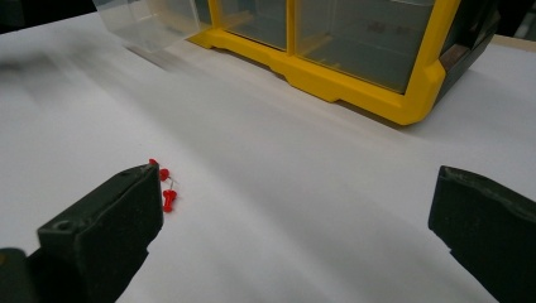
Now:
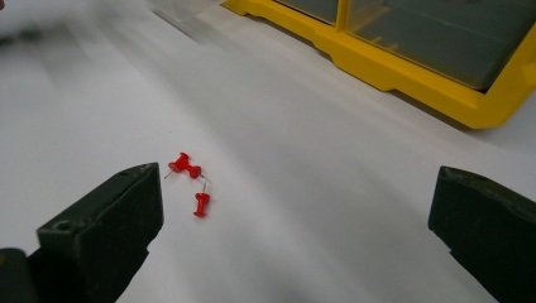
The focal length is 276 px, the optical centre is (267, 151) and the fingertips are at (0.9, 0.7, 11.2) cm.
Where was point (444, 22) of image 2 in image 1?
[376, 46]
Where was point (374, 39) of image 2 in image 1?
[320, 60]
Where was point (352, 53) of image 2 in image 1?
[302, 72]
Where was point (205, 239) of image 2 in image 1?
[172, 231]
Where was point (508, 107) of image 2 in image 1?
[422, 103]
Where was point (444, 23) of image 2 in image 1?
[376, 47]
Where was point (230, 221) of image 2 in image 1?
[198, 216]
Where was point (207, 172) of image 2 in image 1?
[174, 175]
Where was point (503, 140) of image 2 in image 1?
[426, 133]
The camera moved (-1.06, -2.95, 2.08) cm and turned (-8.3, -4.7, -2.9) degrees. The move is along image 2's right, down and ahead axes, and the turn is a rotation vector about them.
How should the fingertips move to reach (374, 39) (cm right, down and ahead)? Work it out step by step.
Same point in image 1: (320, 60)
Lens distortion: small
With the camera's turn undone = (320, 60) rotated by (8.3, 4.7, 2.9) degrees = (354, 14)
Parallax in y = 14 - 39 = -25 px
Pixels from centre = 14 - 151 = -137 px
Depth = (focal length * move down - pixels from centre * move ahead) / parallax = (276 * (-2.95) - (-137) * 2.08) / (-25) = (-814.2 - (-284.96)) / (-25) = -529.24 / (-25) = 21.2 cm
Right of the camera = (x - centre x) * depth / focal length = (374 - 267) * 21.2 / 276 = 8.2 cm
Down from the camera = (y - centre y) * depth / focal length = (39 - 151) * 21.2 / 276 = -8.6 cm
From the fingertips = (right, down, depth) - fingertips = (8.2, -8.6, 21.2) - (0.9, 0.7, 11.2) = (7.3, -9.3, 10.0) cm
Between the fingers? no
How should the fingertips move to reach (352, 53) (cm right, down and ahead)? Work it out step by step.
Same point in image 1: (302, 72)
Lens distortion: small
With the camera's turn undone = (302, 72) rotated by (8.3, 4.7, 2.9) degrees = (333, 28)
Parallax in y = 28 - 53 = -25 px
Pixels from centre = 28 - 151 = -123 px
Depth = (focal length * move down - pixels from centre * move ahead) / parallax = (276 * (-2.95) - (-123) * 2.08) / (-25) = (-814.2 - (-255.84)) / (-25) = -558.36 / (-25) = 22.3 cm
Right of the camera = (x - centre x) * depth / focal length = (352 - 267) * 22.3 / 276 = 6.9 cm
Down from the camera = (y - centre y) * depth / focal length = (53 - 151) * 22.3 / 276 = -7.9 cm
From the fingertips = (right, down, depth) - fingertips = (6.9, -7.9, 22.3) - (0.9, 0.7, 11.2) = (6.0, -8.6, 11.1) cm
Between the fingers? no
